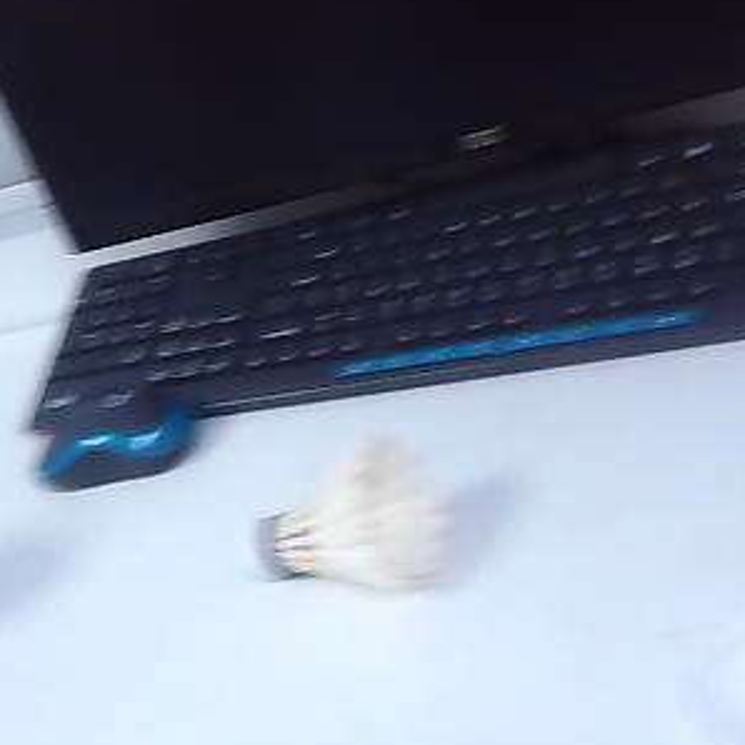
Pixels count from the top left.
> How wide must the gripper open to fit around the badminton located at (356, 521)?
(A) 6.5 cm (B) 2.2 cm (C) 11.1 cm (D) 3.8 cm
A
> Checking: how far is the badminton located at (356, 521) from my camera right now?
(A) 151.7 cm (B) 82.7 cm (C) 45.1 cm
C
